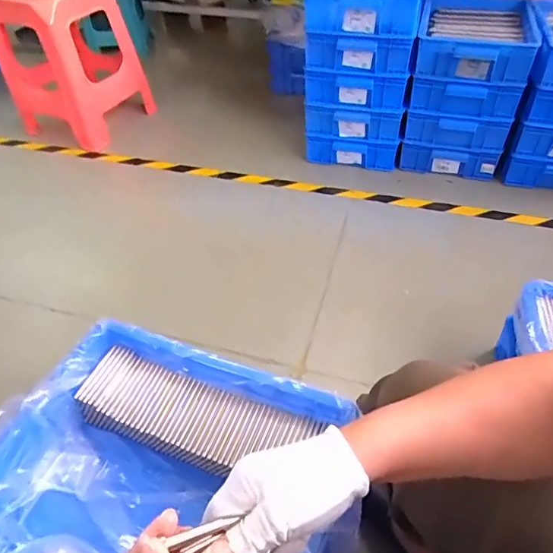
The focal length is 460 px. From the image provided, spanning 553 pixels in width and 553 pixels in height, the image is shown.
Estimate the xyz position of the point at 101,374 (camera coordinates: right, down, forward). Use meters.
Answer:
(-0.251, 0.140, 0.684)

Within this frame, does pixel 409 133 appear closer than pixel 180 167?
Yes

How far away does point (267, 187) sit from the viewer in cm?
137.7

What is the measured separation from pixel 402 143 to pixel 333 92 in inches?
10.18

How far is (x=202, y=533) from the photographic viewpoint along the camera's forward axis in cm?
30.6

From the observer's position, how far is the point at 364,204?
51.76 inches

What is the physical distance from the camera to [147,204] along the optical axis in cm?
157.1

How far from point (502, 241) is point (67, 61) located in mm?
1332

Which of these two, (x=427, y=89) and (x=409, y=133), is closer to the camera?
(x=427, y=89)

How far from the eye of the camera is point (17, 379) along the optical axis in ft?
3.37

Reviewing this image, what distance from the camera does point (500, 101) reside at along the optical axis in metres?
1.17

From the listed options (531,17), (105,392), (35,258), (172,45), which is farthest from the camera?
(172,45)

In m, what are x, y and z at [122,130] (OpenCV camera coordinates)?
(-0.543, -0.520, 1.647)

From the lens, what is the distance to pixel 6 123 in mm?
1910

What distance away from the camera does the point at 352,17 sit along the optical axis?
108.7cm

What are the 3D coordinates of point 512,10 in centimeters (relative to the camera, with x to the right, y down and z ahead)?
(68.9, -77.7, 127.7)

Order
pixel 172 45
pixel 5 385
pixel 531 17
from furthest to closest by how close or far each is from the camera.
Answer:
pixel 172 45, pixel 531 17, pixel 5 385

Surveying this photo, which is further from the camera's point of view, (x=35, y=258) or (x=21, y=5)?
(x=35, y=258)

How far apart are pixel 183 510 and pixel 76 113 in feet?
4.21

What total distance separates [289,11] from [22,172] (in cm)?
111.1

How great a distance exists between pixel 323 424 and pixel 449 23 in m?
1.19

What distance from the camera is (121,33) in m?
1.44

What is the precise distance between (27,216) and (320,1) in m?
1.26
